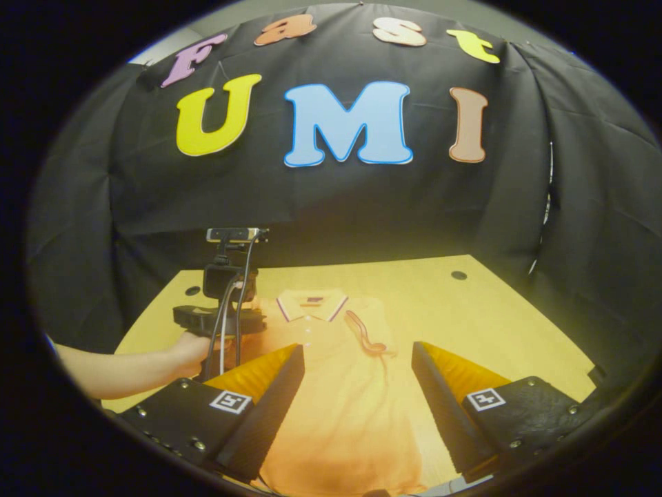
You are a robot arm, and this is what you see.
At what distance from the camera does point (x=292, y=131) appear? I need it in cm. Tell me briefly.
53.4 cm or so.
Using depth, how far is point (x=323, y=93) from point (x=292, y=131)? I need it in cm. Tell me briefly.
Just about 15.8 cm.
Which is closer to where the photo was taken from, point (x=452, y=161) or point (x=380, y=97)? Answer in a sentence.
I'd say point (x=380, y=97).
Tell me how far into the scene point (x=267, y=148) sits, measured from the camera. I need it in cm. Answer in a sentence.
It's roughly 55.3 cm from the lens.
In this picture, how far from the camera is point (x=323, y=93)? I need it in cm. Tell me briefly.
Roughly 47.9 cm.
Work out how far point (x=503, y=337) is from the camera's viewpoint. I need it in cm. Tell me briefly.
Estimated at 33.9 cm.
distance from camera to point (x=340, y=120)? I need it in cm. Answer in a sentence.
Its depth is about 51.4 cm.
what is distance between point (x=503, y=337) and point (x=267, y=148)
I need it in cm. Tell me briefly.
Straight line: 81.6 cm.
